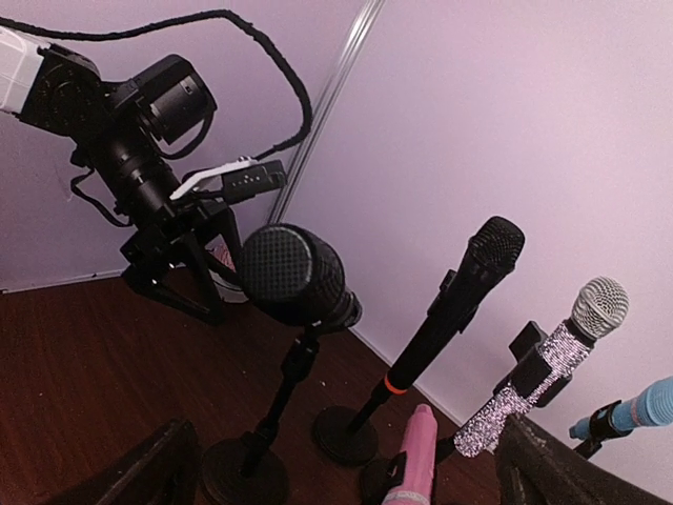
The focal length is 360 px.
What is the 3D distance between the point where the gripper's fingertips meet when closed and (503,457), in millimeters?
47

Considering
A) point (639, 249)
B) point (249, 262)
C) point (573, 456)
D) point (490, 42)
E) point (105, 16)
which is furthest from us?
point (490, 42)

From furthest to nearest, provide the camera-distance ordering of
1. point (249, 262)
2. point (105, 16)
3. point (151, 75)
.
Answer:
point (105, 16), point (151, 75), point (249, 262)

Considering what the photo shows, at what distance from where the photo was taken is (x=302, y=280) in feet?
0.452

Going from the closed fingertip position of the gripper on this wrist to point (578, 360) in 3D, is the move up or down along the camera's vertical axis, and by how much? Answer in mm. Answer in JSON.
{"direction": "down", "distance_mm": 43}

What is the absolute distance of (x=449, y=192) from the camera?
2.131 ft

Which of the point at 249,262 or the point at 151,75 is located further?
the point at 151,75

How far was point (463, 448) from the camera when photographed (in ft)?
1.088

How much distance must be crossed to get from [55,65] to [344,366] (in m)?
0.636

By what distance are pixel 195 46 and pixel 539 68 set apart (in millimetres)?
596

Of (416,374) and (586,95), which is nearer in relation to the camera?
(416,374)

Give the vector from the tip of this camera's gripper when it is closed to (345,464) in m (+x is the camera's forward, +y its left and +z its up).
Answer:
(0.369, -0.004, -0.260)

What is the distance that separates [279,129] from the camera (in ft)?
2.475

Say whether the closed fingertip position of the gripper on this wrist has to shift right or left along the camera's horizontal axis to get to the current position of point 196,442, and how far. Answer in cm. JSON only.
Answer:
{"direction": "left", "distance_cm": 4.7}

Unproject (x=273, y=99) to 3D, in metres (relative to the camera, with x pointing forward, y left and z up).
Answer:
(0.687, 0.141, 0.312)

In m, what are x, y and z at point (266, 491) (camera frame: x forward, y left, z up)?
(0.364, 0.093, -0.297)

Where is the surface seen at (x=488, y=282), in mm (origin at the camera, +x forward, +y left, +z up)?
(302, -132, -29)

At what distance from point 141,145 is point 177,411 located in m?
0.349

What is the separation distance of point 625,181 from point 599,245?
0.119 m

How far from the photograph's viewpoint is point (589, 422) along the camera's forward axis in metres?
0.318

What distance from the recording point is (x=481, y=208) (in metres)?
0.618

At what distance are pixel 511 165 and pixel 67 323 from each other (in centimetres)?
78.3

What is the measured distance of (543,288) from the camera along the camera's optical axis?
22.11 inches

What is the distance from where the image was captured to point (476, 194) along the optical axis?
618mm

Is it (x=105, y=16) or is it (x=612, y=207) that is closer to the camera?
(x=105, y=16)

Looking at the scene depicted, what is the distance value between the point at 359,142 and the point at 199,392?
1.908ft

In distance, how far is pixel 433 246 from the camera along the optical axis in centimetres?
68.0
